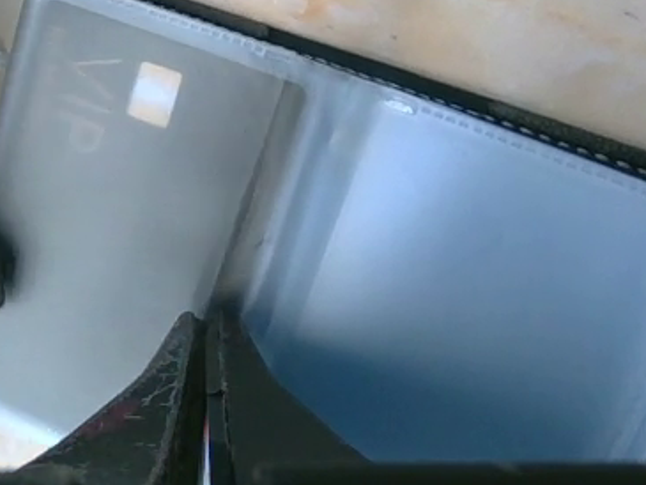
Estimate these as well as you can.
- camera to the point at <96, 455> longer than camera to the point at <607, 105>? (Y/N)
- N
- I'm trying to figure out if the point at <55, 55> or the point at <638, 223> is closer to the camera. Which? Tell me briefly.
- the point at <638, 223>
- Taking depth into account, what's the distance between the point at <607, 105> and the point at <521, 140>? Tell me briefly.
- roughly 1.4 cm
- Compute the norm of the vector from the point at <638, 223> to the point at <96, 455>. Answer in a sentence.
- The distance is about 8.7 cm.
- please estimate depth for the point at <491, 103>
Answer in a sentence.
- The camera is 13.1 cm from the point at <491, 103>.
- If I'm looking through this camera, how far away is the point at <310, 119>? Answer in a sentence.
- It's about 14.1 cm away.
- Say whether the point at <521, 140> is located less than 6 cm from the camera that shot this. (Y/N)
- N
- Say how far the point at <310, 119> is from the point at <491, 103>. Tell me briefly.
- 3.2 cm
